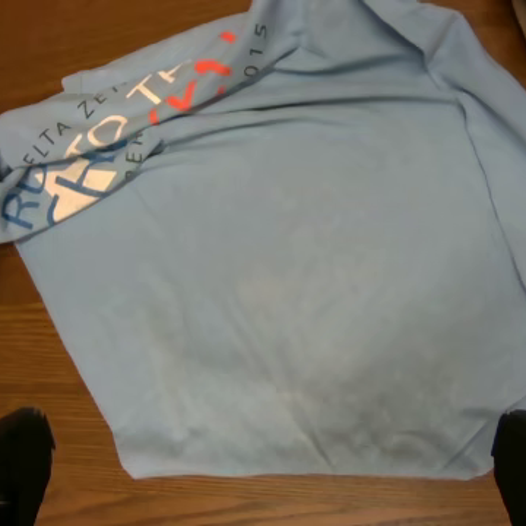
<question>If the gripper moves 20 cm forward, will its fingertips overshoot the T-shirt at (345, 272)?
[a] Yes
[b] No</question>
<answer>[b] No</answer>
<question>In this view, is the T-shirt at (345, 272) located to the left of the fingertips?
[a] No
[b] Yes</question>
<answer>[a] No</answer>
